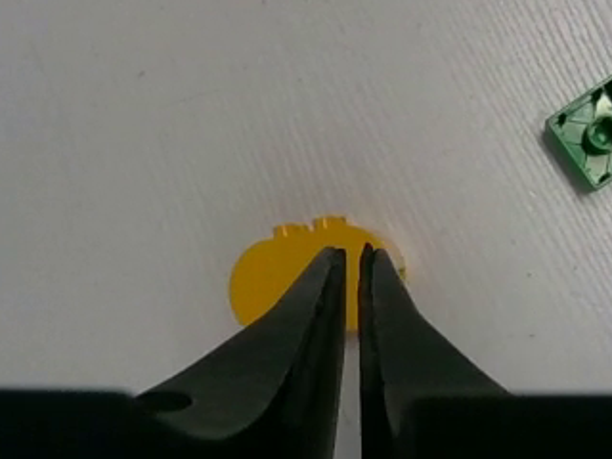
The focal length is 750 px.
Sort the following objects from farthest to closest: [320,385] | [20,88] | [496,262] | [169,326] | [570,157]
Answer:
1. [20,88]
2. [169,326]
3. [496,262]
4. [570,157]
5. [320,385]

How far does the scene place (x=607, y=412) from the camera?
0.111 ft

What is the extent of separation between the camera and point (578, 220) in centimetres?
28.3

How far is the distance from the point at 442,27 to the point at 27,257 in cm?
20.8

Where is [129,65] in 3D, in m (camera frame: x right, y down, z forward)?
(-0.077, -0.073, 0.336)

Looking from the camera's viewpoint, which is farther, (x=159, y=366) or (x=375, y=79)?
(x=159, y=366)

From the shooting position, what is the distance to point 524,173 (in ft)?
0.947

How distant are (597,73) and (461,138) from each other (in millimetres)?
59

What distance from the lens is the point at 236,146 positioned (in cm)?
32.2

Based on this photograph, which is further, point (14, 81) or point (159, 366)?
point (14, 81)

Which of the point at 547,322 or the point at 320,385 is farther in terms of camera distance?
the point at 547,322

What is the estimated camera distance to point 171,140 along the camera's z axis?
330 mm

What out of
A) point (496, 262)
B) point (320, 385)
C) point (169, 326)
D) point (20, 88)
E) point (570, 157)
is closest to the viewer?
point (320, 385)

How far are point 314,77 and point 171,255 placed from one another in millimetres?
97

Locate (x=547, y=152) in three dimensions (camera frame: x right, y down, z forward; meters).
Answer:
(0.095, -0.030, 0.286)

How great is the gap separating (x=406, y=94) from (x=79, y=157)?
0.148 meters

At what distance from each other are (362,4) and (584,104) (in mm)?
101

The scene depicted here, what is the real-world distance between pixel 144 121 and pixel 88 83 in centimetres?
3.3

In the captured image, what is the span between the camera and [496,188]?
292mm

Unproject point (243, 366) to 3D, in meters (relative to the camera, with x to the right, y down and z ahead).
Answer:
(-0.007, 0.016, 0.090)

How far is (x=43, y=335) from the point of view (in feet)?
1.129

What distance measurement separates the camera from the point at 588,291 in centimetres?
28.2

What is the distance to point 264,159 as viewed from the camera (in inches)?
12.52
